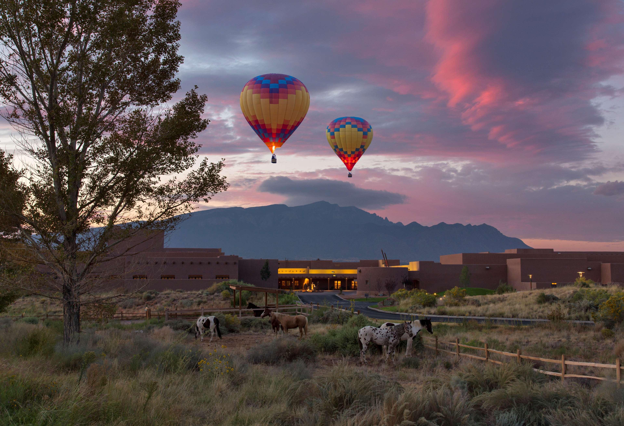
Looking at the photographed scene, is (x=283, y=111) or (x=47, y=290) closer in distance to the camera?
(x=47, y=290)

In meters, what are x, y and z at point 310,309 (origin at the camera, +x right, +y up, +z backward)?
(-0.14, -8.48, -36.97)

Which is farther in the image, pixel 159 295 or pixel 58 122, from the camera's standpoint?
pixel 159 295

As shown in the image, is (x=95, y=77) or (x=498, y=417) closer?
(x=498, y=417)

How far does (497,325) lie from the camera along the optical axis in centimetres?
2950

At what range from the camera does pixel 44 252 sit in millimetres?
14141

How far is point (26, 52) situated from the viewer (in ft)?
47.7

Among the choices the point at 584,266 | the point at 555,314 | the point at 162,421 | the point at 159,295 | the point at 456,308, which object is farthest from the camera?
the point at 584,266

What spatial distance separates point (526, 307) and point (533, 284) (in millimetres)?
38953

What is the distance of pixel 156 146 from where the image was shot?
15.6 meters

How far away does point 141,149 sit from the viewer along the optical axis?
15195 mm

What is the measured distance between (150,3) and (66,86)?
466cm

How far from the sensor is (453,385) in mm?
10078

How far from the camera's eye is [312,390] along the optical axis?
949 cm

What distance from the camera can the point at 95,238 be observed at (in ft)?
48.8

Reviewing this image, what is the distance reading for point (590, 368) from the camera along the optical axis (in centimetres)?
1658

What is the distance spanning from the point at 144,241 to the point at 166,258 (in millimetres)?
60609

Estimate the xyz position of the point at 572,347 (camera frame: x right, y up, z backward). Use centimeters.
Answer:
(1305, -676, -2112)

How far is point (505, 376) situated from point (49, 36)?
692 inches

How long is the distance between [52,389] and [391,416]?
582 cm

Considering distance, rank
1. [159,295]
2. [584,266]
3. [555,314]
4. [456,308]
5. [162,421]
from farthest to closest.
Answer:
[584,266]
[159,295]
[456,308]
[555,314]
[162,421]

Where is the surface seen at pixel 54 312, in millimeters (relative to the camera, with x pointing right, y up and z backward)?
(-23160, -8992, -37938)

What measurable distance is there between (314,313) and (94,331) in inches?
660
